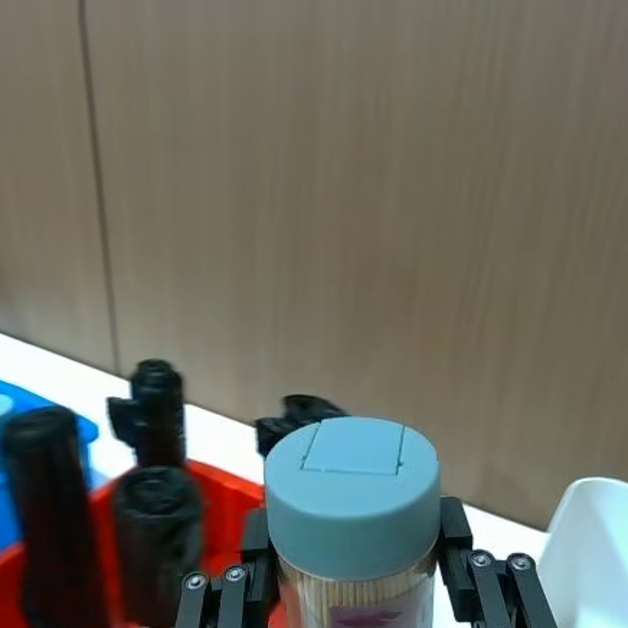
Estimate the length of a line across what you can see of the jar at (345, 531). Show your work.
Real size ≈ 4.1 cm
Opposite edges: (272, 538), (438, 523)
Size in pixels = √((438 - 272)² + (538 - 523)²) = 167 px
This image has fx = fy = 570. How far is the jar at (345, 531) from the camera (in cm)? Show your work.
Depth = focal length · real size / size in pixels = 570 · 4.1 / 167 = 14.0 cm
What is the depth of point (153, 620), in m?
0.27
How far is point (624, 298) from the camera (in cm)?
41.2
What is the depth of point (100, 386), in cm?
69.0
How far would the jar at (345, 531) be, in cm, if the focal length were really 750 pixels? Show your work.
Depth = focal length · real size / size in pixels = 750 · 4.1 / 167 = 18.4 cm
